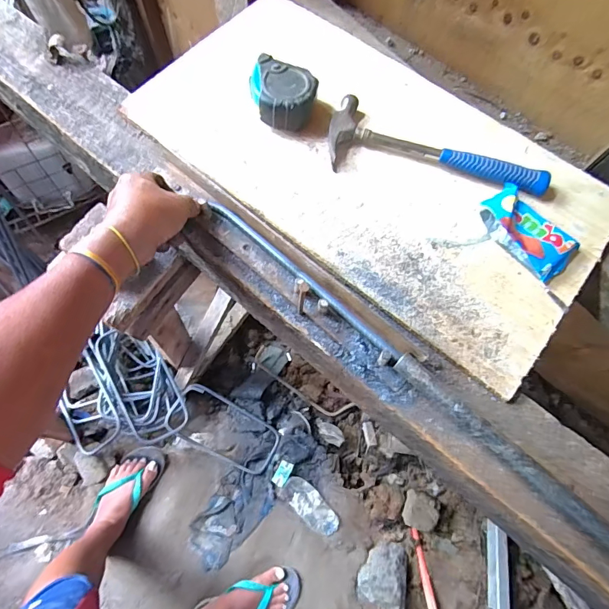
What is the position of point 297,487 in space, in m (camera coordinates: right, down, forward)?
(-0.019, 0.501, 1.131)

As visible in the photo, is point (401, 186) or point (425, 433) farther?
point (401, 186)

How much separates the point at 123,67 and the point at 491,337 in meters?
1.422

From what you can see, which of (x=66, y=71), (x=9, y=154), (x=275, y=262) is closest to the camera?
(x=275, y=262)

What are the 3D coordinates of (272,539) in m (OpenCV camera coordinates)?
(-0.082, 0.612, 1.078)

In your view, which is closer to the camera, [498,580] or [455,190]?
[455,190]

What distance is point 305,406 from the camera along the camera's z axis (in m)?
1.271

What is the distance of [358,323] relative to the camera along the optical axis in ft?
1.404

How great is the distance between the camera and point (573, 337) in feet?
3.410

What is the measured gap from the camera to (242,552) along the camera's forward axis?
1.059 m

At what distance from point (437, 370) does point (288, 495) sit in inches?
33.40

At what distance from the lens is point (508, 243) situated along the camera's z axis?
0.478 metres

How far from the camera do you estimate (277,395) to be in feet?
4.156

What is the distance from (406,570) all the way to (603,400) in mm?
747

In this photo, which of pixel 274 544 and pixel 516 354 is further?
pixel 274 544

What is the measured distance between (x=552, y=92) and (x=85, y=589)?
1055 mm

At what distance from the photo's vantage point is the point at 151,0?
115.7 centimetres

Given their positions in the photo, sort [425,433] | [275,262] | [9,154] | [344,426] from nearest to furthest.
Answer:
[425,433], [275,262], [9,154], [344,426]

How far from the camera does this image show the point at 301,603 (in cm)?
101.6

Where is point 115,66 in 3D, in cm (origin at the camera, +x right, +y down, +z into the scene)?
(-60.2, -75.6, 131.6)

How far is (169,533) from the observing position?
105.8cm

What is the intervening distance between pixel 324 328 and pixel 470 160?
27.4 centimetres

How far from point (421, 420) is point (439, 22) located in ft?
2.103
